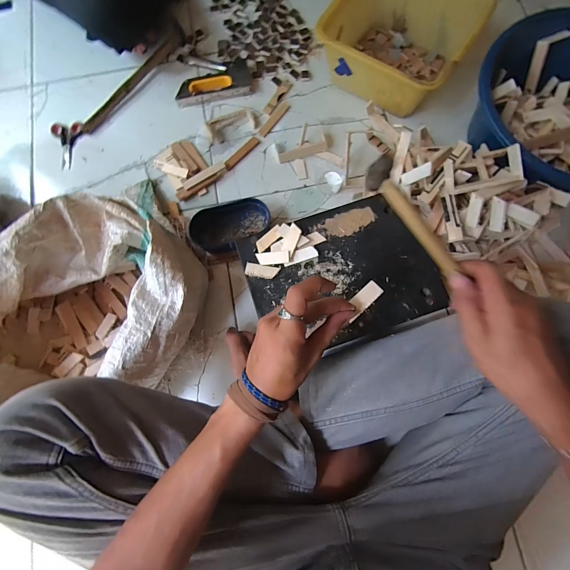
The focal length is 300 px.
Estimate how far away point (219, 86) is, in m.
0.665
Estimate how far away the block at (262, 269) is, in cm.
45.3
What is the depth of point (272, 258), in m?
0.451
